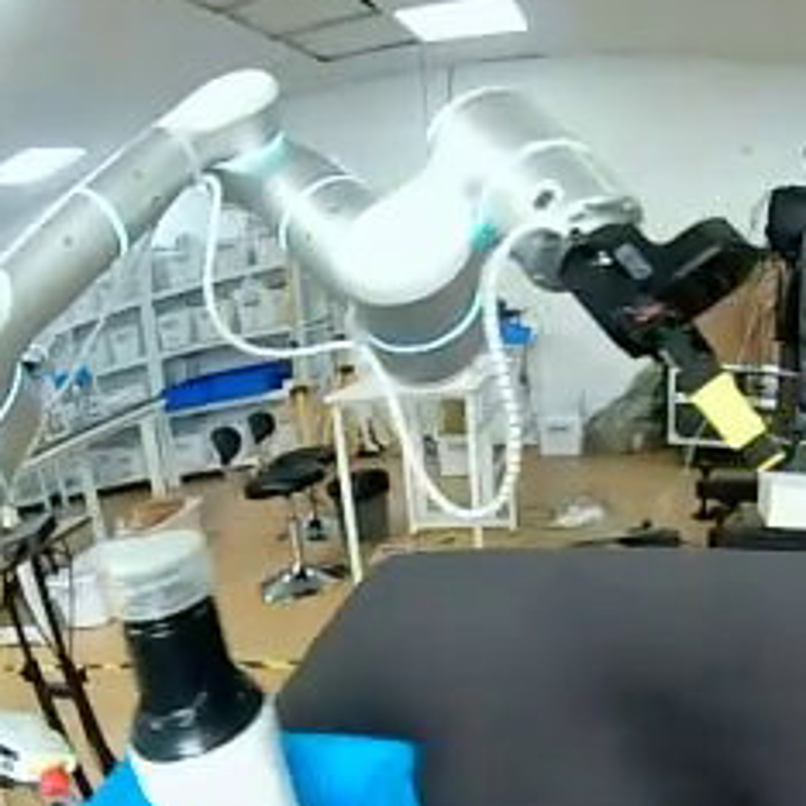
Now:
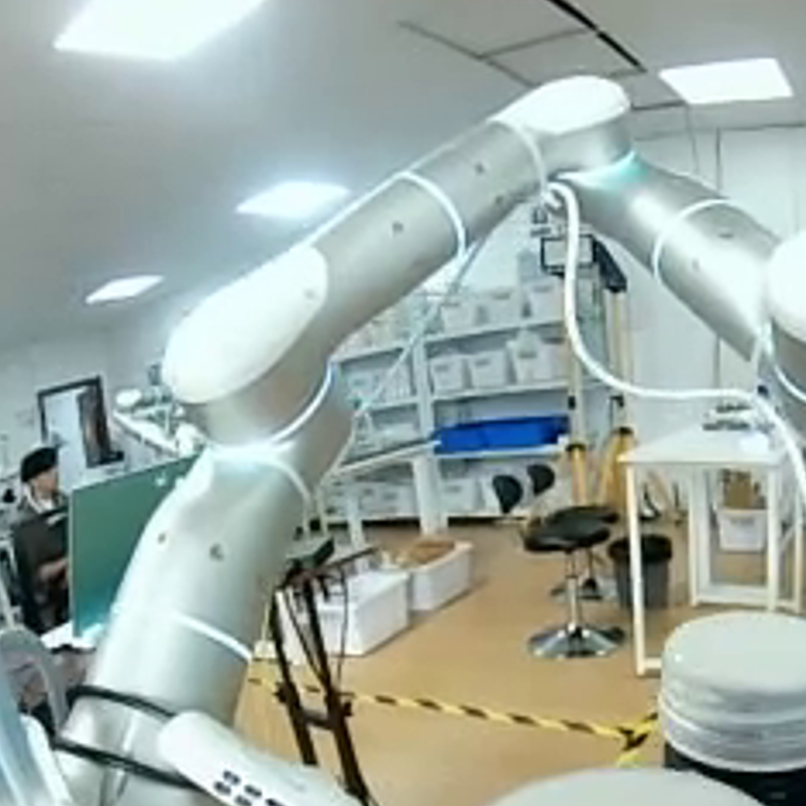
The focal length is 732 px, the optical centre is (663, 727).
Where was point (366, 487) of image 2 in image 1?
[101, 454]
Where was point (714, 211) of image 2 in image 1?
[332, 187]
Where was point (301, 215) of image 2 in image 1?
[41, 178]
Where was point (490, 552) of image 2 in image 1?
[219, 505]
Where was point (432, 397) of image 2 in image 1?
[161, 355]
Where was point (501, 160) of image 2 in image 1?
[157, 163]
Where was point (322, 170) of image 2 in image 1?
[60, 135]
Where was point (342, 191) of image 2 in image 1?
[80, 152]
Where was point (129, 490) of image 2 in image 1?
out of view
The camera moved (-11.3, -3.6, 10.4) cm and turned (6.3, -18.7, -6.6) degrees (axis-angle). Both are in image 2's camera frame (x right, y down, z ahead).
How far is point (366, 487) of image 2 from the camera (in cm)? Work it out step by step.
In image 1: (101, 454)
Lens distortion: too large to triangulate
Depth by eye: about 431.6 cm
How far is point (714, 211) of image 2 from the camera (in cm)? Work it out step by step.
In image 1: (332, 187)
Lens distortion: too large to triangulate
Depth by eye: about 48.4 cm
